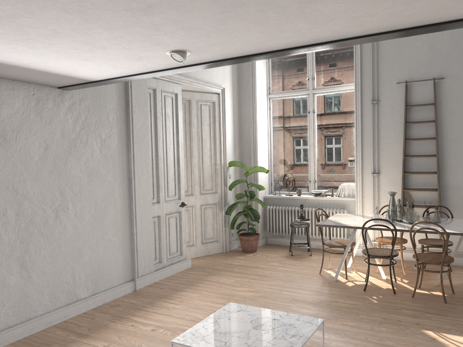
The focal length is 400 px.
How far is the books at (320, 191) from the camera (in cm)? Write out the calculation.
Opposite edges: (311, 191), (328, 191)
Physical span: about 30.6 cm
Apparent span = 328 - 311 = 17 px
Distance = focal length * physical span / apparent span = 400 * 30.6 / 17 = 720.0 cm
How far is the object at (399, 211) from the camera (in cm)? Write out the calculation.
Opposite edges: (398, 198), (400, 221)
Physical span: about 30.8 cm
Apparent span = sqrt((400 - 398)^2 + (221 - 198)^2) = 23 px
Distance = focal length * physical span / apparent span = 400 * 30.8 / 23 = 535.7 cm
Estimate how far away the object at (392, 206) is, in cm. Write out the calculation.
Opposite edges: (392, 191), (392, 221)
Physical span: about 41.1 cm
Apparent span = 221 - 191 = 30 px
Distance = focal length * physical span / apparent span = 400 * 41.1 / 30 = 548.0 cm
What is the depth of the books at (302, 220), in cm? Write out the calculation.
Opposite edges: (294, 219), (310, 219)
Physical span: about 26.9 cm
Apparent span = 310 - 294 = 16 px
Distance = focal length * physical span / apparent span = 400 * 26.9 / 16 = 672.5 cm
